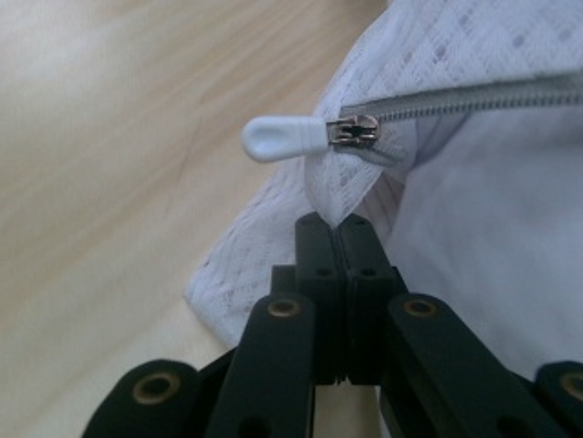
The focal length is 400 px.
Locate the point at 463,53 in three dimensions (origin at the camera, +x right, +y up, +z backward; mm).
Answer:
(37, 35, -84)

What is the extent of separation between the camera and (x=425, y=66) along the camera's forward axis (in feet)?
0.294

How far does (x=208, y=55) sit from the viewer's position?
178 millimetres

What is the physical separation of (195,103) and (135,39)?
44mm

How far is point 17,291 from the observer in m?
0.127

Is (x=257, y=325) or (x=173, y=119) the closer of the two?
(x=257, y=325)

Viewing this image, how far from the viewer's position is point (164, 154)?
15.5 centimetres

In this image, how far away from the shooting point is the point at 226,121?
165 mm

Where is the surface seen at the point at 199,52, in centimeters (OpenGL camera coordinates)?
(-4.1, 7.5, -17.8)

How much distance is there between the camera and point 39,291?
128 millimetres

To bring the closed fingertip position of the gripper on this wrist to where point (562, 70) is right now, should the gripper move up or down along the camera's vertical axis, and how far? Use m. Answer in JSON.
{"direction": "up", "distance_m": 0.035}

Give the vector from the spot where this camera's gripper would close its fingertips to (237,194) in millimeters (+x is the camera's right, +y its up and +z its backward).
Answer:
(-30, 17, -39)

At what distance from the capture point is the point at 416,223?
12.6 centimetres

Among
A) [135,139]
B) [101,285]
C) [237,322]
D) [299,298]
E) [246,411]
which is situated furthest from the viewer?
[135,139]

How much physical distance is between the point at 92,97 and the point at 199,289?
95mm

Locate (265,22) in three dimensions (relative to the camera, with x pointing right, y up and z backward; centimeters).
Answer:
(-1.3, 9.5, -19.1)

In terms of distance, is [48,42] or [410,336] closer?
[410,336]

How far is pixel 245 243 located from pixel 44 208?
0.075 m

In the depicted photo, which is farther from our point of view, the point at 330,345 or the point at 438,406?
the point at 330,345

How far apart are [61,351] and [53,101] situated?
0.097 m

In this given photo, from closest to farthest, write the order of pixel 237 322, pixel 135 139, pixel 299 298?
pixel 299 298 → pixel 237 322 → pixel 135 139

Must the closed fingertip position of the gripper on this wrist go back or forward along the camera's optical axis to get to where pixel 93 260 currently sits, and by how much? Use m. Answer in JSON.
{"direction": "forward", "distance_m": 0.021}

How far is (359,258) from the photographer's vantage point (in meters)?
0.083

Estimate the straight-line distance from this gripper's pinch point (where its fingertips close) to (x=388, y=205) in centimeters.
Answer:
3.2

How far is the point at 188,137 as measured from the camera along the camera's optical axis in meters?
0.159

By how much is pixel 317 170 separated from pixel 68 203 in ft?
0.315

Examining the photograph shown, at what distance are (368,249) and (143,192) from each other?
0.096m
